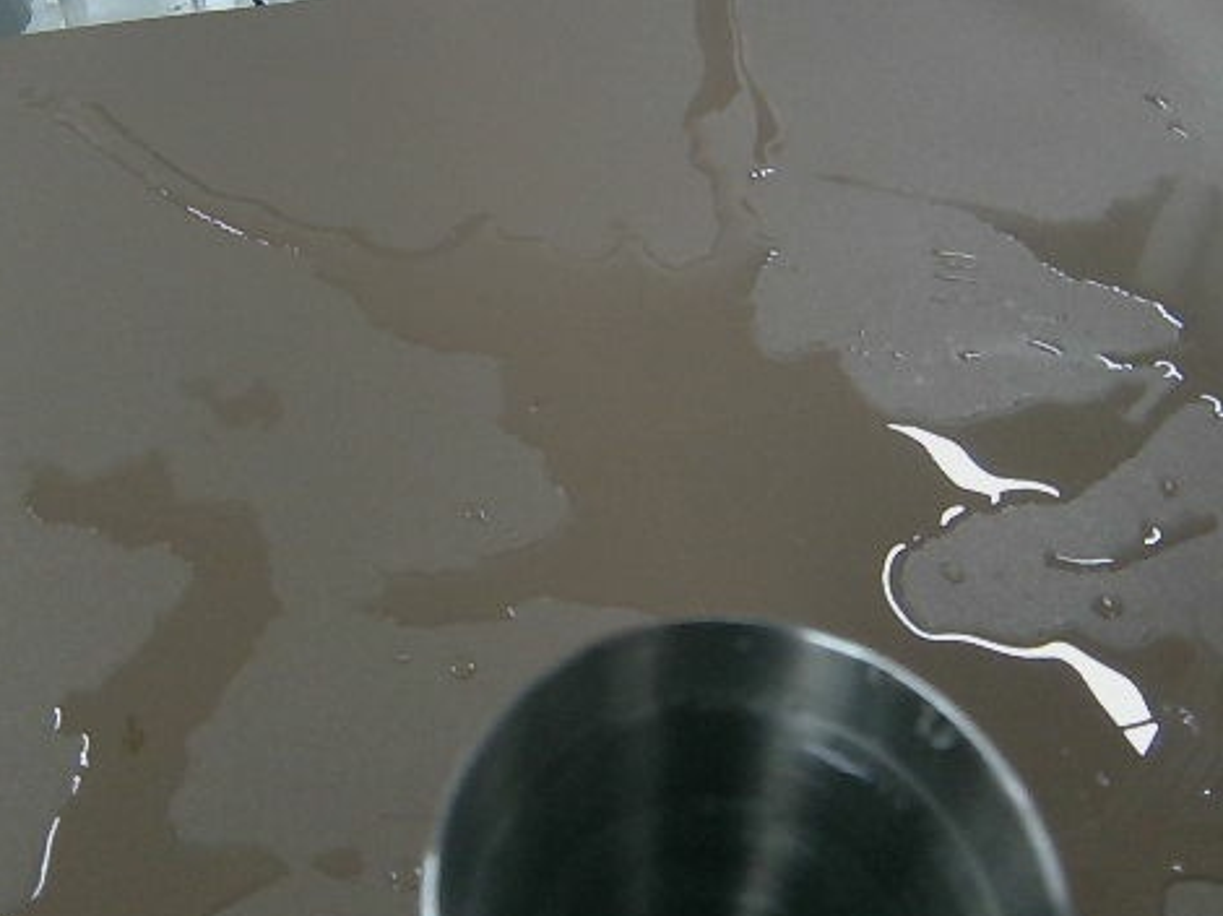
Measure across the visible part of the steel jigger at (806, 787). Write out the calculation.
Real size ≈ 4.4 cm
Edges: (454, 787), (1023, 787)
Apparent size = 1023 - 454 = 569 px
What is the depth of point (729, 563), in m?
0.256
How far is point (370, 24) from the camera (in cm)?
44.4
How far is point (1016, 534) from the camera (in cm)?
25.8
